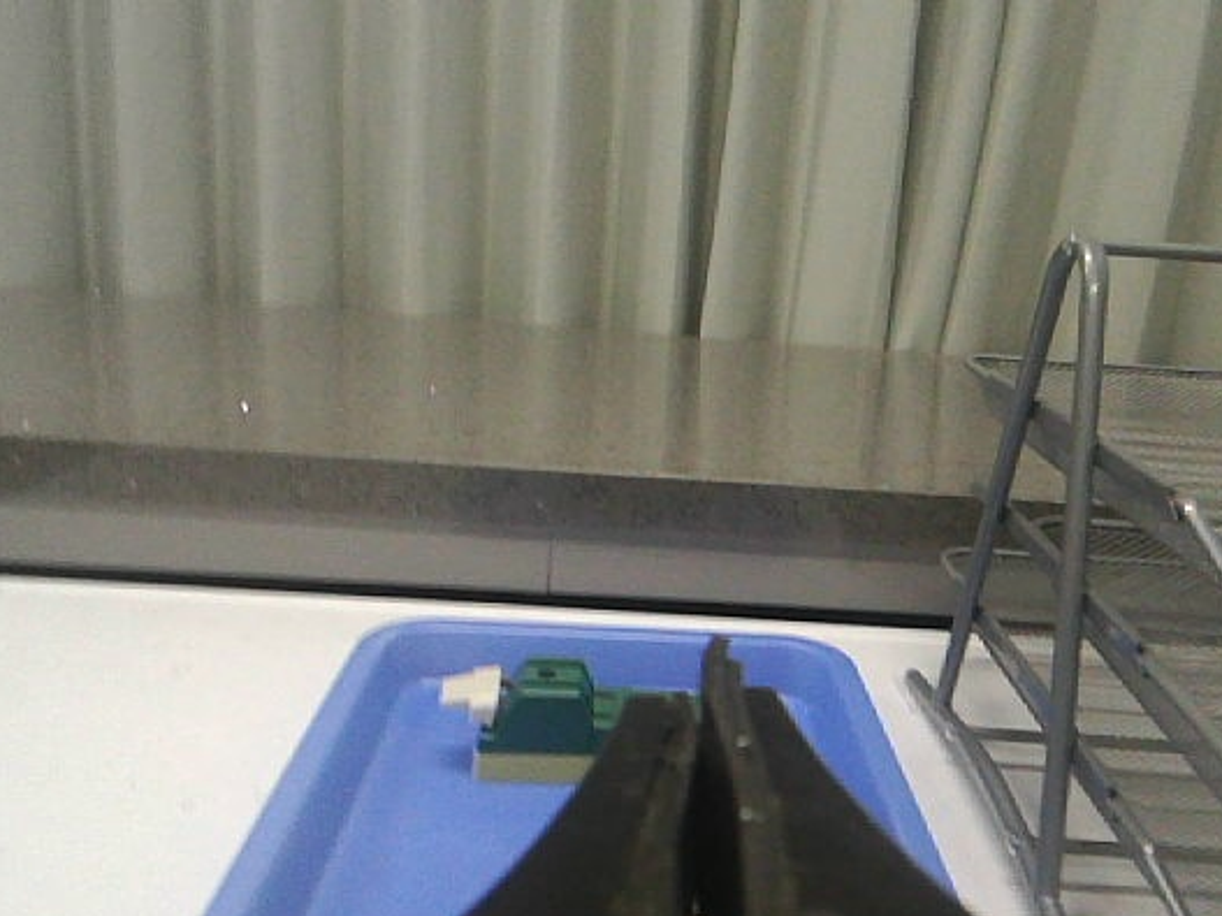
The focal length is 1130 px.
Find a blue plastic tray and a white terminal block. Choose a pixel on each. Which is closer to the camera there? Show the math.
Blue plastic tray: at (379, 840), depth ~ 47.5 cm
White terminal block: at (471, 689), depth ~ 52.5 cm
Comparison: 47.5 < 52.5
Answer: blue plastic tray
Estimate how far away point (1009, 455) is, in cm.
53.5
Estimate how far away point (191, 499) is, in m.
0.699
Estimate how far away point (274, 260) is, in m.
1.168
